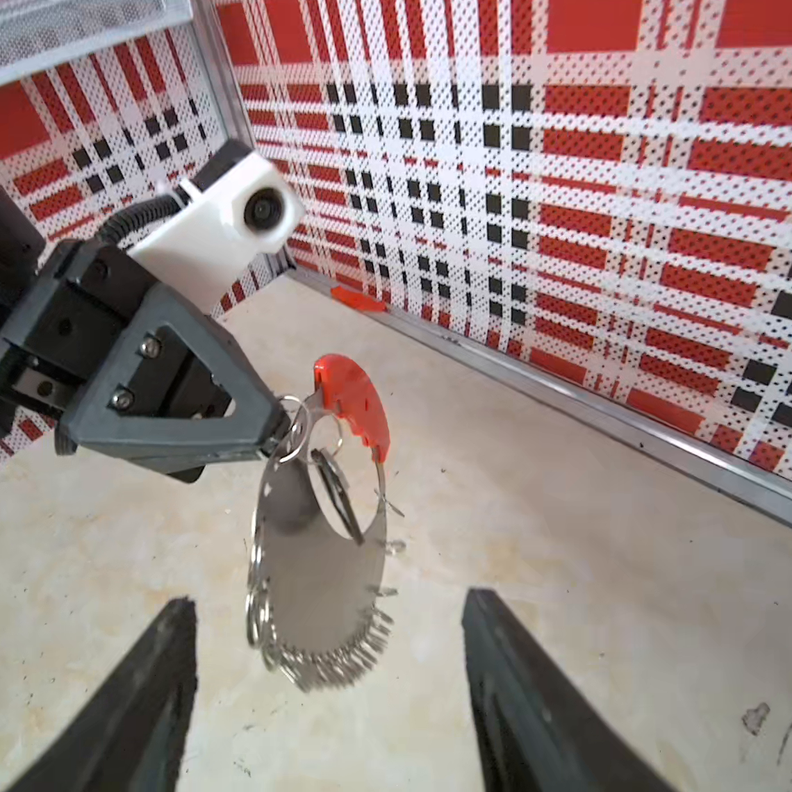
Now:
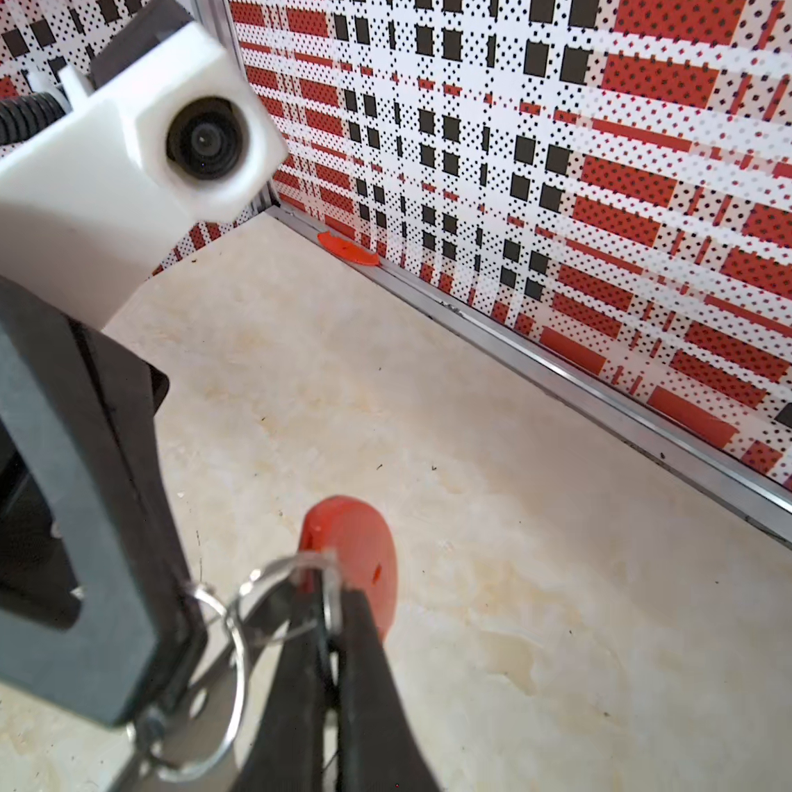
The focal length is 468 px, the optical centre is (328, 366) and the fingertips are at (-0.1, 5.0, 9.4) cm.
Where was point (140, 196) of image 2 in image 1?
[228, 243]
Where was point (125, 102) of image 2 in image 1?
[222, 196]
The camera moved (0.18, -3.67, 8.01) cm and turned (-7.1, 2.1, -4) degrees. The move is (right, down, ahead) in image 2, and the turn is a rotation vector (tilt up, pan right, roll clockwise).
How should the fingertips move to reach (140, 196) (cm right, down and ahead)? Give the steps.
In image 1: (228, 243)
Lens distortion: small
Without the rotation = (228, 243) rotated by (7.1, -2.1, 4) degrees = (217, 169)
Parallax in x = 217 - 140 = 77 px
Pixels from centre = 217 - 328 = -111 px
Depth = (focal length * move right - pixels from centre * move ahead) / parallax = (468 * 0.18 - (-111) * 8.01) / 77 = (84.24 - (-889.11)) / 77 = 973.35 / 77 = 12.6 cm
Right of the camera ~ -5.1 cm
Down from the camera ~ -4.3 cm
From the fingertips = (right, down, depth) - fingertips = (-5.1, -4.3, 12.6) - (-0.1, 5.0, 9.4) = (-5.0, -9.3, 3.2) cm
Between the fingers? no
